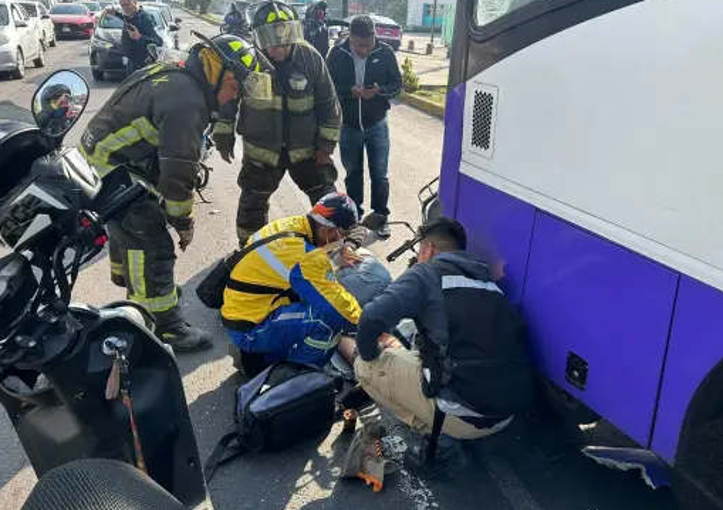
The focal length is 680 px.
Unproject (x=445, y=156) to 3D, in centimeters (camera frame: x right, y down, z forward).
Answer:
(44, -51, 351)

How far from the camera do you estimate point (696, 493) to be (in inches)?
117

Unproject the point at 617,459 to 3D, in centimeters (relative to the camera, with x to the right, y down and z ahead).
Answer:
(112, 89, 295)

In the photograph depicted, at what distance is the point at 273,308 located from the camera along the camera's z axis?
12.1 feet

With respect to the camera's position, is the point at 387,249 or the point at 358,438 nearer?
the point at 358,438

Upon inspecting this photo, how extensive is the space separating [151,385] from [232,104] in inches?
94.6

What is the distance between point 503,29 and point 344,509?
2.18m

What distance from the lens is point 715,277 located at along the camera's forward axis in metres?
2.01

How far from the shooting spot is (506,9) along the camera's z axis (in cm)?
298

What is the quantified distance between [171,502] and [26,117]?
4.29 feet

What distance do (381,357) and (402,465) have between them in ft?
1.68

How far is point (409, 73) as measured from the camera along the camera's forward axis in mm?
16479

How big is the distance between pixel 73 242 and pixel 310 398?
152cm

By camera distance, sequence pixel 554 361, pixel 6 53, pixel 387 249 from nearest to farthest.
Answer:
pixel 554 361
pixel 387 249
pixel 6 53

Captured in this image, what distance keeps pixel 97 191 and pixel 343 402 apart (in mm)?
1941

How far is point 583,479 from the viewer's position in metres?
3.07

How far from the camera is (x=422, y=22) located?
49.9 m

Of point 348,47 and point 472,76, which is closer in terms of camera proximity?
point 472,76

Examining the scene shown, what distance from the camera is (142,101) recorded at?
3.89 metres

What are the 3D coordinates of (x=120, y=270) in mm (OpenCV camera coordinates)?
(-1590, 103, 4529)

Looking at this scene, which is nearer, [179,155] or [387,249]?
[179,155]

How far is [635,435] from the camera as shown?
7.80ft

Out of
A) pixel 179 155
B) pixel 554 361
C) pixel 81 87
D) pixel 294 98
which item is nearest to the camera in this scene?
pixel 81 87
